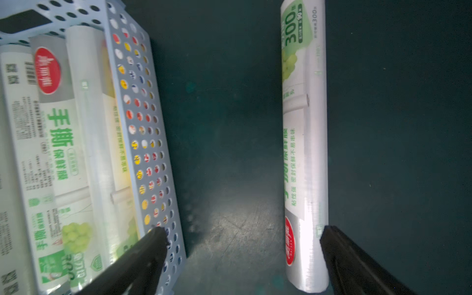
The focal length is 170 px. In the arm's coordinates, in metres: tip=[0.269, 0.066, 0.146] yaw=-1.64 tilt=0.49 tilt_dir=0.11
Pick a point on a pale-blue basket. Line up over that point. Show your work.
Pale-blue basket: pixel (143, 127)
Where the gripper would land: (249, 185)
Offset right in the image: about -0.119 m
Offset up in the image: about 0.071 m
Image right, in the arm's axes = (cos(yaw), sin(yaw)) = (cos(-1.64), sin(-1.64)) = (-0.069, -0.998)
Image up, in the arm's axes = (-sin(yaw), cos(yaw)) = (0.998, -0.069)
Move = offset right * image right + offset up * image up = -0.119 * (-0.069, -0.998) + 0.071 * (0.998, -0.069) = (0.079, 0.114) m
Target = tip + move = (0.269, 0.066) + (0.079, 0.114) = (0.348, 0.180) m
Length of the move = sqrt(0.079^2 + 0.114^2) = 0.139 m
Lined up before the move (within 0.02 m)? 0.139 >= 0.02, so no
